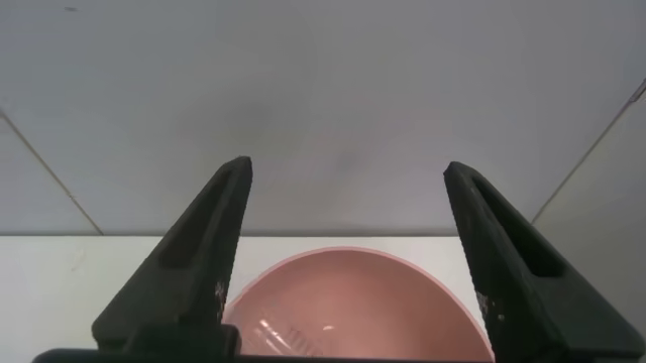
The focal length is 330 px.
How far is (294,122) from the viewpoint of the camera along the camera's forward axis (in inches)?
8.57

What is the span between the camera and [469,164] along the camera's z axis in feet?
0.810

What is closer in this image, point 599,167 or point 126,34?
point 126,34

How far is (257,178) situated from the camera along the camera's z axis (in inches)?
10.08

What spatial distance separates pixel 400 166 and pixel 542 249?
0.559 feet

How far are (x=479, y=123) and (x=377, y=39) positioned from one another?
0.312ft

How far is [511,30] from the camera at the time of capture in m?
0.175

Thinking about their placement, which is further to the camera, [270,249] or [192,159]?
[270,249]

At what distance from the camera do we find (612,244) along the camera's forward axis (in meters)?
0.286

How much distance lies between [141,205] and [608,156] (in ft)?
1.212

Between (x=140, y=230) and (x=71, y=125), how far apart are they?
0.118 metres

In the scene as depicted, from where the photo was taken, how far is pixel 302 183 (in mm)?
260

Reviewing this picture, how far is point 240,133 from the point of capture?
0.224 meters

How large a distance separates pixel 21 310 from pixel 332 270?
0.243 meters

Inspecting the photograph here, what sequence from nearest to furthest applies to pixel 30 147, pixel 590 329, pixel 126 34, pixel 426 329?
pixel 590 329, pixel 126 34, pixel 426 329, pixel 30 147

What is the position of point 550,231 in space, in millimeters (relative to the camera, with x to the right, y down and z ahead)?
(215, 43, 304)

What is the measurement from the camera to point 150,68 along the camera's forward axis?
189 mm

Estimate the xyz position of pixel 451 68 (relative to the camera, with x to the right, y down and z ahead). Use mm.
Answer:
(77, -68, 191)

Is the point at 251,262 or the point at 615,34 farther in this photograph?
the point at 251,262

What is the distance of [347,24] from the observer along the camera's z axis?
0.565 feet

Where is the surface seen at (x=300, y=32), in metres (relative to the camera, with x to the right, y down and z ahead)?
(-0.011, -0.082, 0.175)

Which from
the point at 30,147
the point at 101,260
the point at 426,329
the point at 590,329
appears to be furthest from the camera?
the point at 101,260

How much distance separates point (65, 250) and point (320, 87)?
26.8cm
